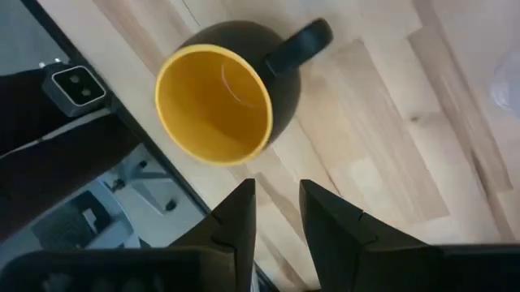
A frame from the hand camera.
The z-distance from the camera to the stubby dark handle is 6.3 inches.
To line the gripper up with the stubby dark handle, it needs to move 0.5 inches to the right.
On the wrist cam picture, the stubby dark handle is away from where the fingers aim, vertically, by 2.2 inches up.
